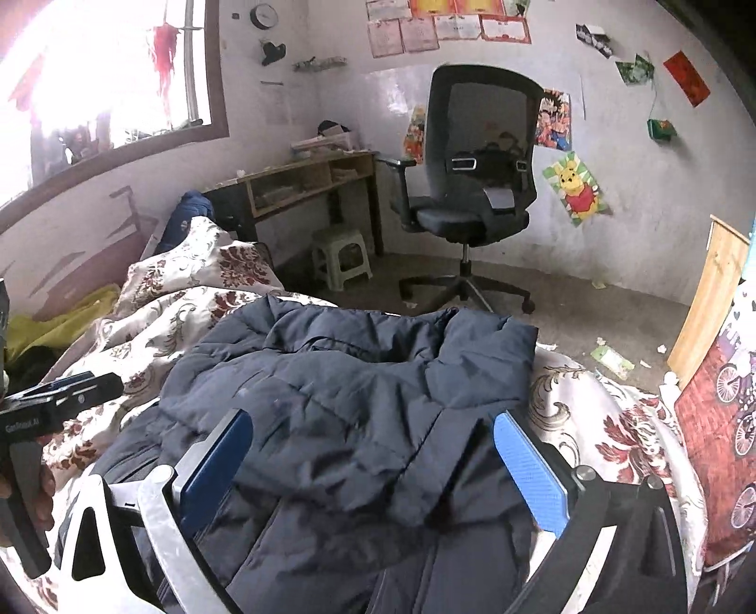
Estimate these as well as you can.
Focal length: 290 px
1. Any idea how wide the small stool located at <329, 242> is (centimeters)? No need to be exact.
Approximately 31 centimeters
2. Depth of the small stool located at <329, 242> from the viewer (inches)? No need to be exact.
Approximately 59 inches
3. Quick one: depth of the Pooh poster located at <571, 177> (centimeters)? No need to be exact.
Approximately 119 centimeters
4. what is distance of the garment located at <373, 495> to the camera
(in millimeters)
Approximately 201 millimeters
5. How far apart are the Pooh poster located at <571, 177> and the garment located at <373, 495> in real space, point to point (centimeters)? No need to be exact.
Approximately 179 centimeters
